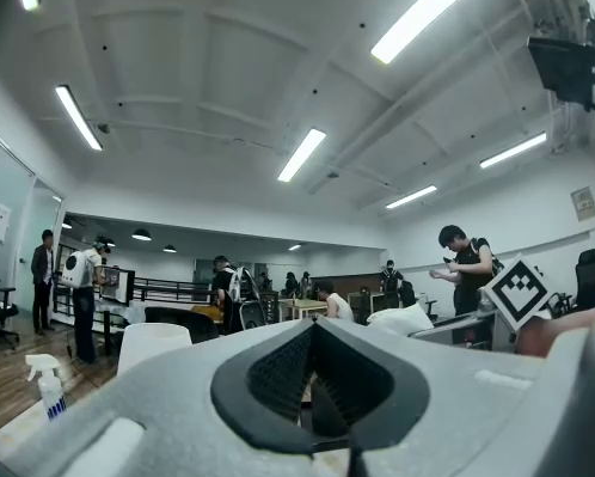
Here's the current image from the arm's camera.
Camera distance of the spot at (x=178, y=170)? 10.9 feet
How much larger is the depth of the spot at (x=259, y=182) than that of the spot at (x=206, y=117)? 4.7 feet
dist the spot at (x=189, y=251) to the spot at (x=259, y=182)? 11.0 feet
Determine whether the spot at (x=286, y=99) is positioned farther from the camera than the spot at (x=273, y=246). no
I need the actual distance from the spot at (x=286, y=99) to the spot at (x=178, y=170), not the on-screen one. 8.5 feet
